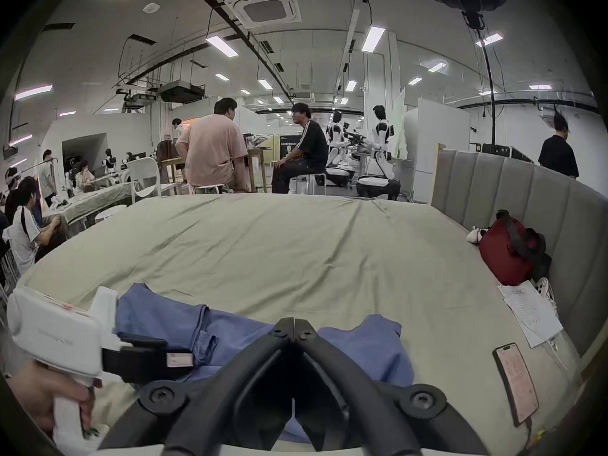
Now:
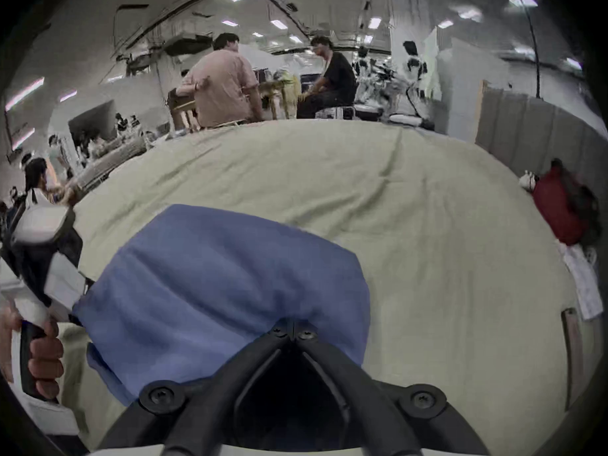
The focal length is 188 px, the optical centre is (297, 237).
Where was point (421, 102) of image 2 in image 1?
[388, 163]
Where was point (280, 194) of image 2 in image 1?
[249, 281]
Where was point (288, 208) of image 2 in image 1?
[254, 293]
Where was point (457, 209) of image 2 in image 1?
[386, 285]
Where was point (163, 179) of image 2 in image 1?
[154, 248]
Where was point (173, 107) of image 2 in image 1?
[161, 160]
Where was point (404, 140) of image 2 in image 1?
[359, 217]
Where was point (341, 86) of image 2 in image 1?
[313, 158]
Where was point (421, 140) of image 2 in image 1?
[376, 214]
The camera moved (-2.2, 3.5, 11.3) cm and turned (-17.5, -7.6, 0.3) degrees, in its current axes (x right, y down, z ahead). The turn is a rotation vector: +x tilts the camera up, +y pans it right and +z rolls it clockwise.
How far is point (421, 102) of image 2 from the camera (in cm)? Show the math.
Same point in image 1: (388, 163)
Lens distortion: too large to triangulate
Depth ≈ 183.1 cm
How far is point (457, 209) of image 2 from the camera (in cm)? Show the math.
Same point in image 1: (386, 285)
Lens distortion: too large to triangulate
Depth ≈ 22.1 cm
